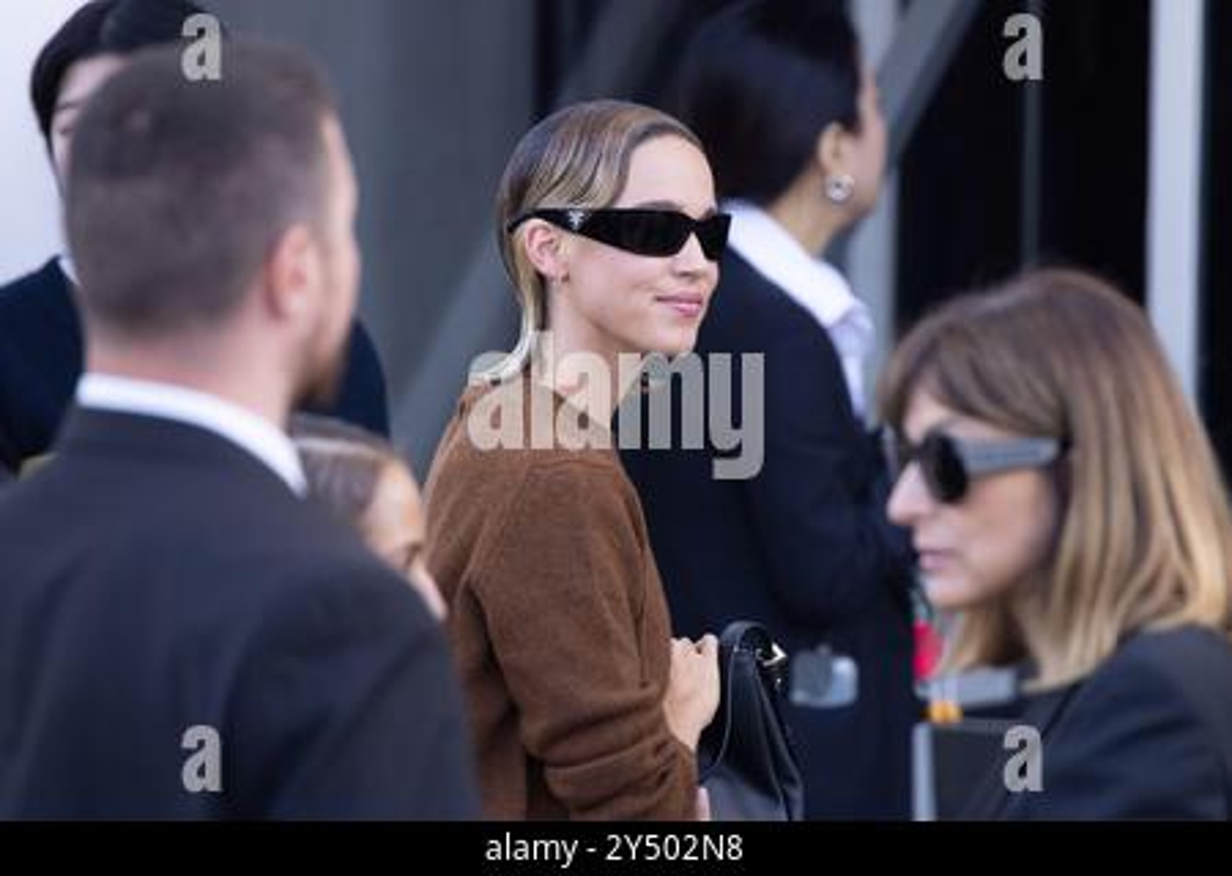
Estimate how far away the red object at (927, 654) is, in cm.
866.4
